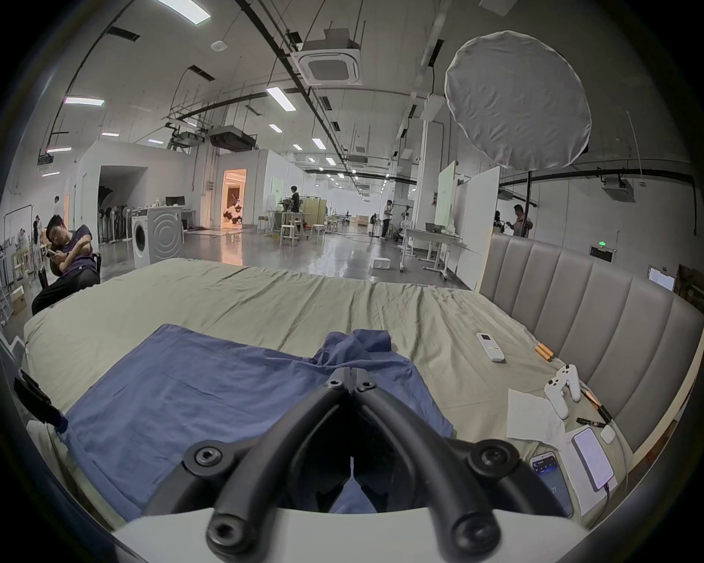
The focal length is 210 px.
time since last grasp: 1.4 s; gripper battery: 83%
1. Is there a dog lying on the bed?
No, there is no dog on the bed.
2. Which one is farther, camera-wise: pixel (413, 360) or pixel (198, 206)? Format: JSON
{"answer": "pixel (198, 206)"}
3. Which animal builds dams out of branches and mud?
Beavers build dams out of branches and mud.
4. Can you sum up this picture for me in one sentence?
A black gripper faces a bed with a pale green sheet and a blue cloth on it, inside a large, bright workshop-like room where a few people are sitting or standing.
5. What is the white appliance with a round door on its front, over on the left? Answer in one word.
Washer
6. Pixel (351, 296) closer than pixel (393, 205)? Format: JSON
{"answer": true}
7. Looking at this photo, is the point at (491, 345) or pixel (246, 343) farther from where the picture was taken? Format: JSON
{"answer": "point at (491, 345)"}
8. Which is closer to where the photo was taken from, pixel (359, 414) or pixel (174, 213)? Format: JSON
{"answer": "pixel (359, 414)"}
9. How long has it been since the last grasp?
It has been 1.4 s since the last grasp.
